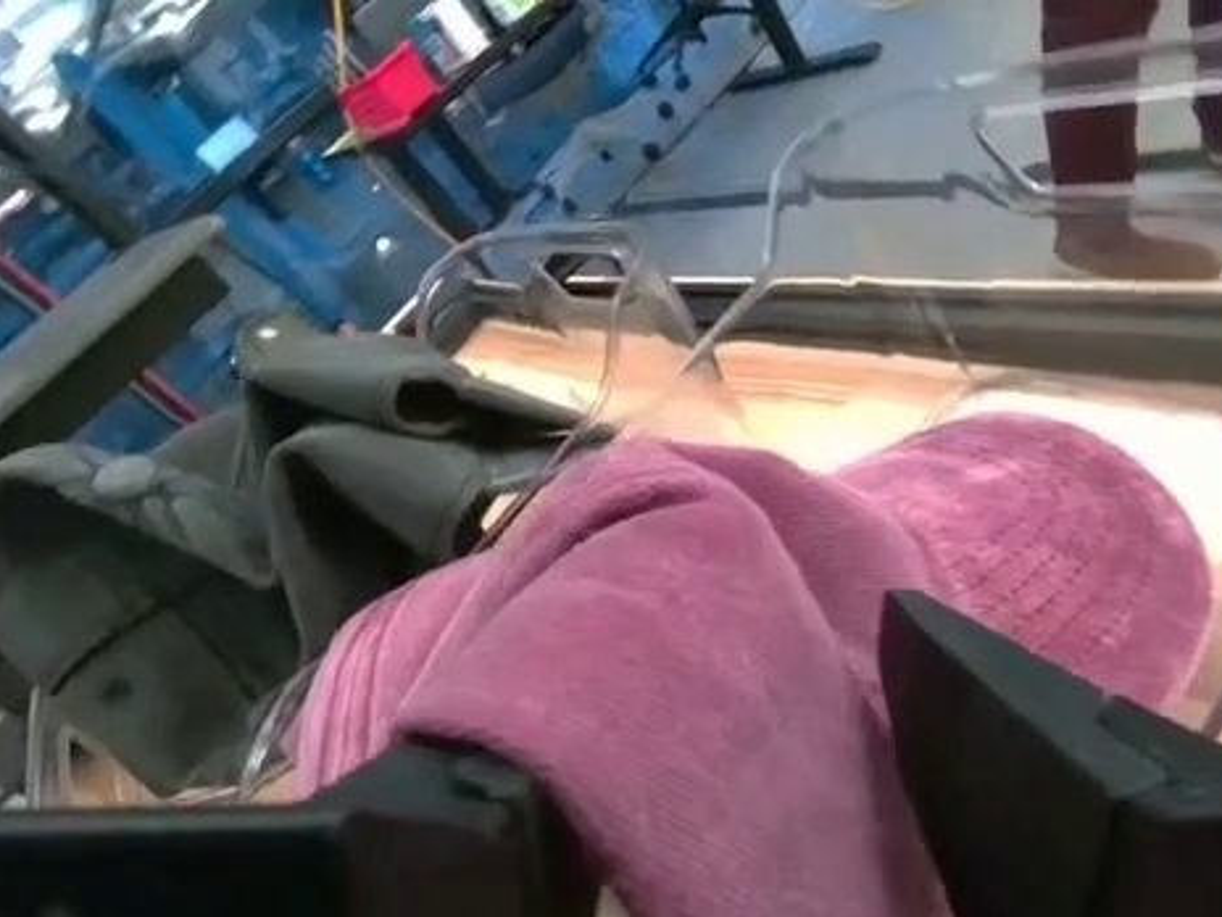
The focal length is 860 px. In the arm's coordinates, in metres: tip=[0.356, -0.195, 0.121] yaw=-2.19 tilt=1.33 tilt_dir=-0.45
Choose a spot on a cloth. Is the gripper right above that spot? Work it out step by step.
Cloth: pixel (638, 649)
Spot straight below the gripper: (768, 622)
Offset right in the picture ~ -0.002 m
Offset up in the picture ~ -0.019 m
Picture right, in the arm's axes = (cos(yaw), sin(yaw)) = (cos(-2.19), sin(-2.19)) = (-0.580, -0.814)
Picture up, in the arm's axes = (-sin(yaw), cos(yaw)) = (0.814, -0.580)
Move = offset right * picture right + offset up * picture up = -0.002 * (-0.580, -0.814) + (-0.019) * (0.814, -0.580) = (-0.014, 0.013) m
Goal = tip + move = (0.356, -0.195) + (-0.014, 0.013) = (0.342, -0.182) m
Distance to move = sqrt((-0.014)**2 + 0.013**2) = 0.019 m
Lined up (within 0.02 m)? 0.019 < 0.02, so yes
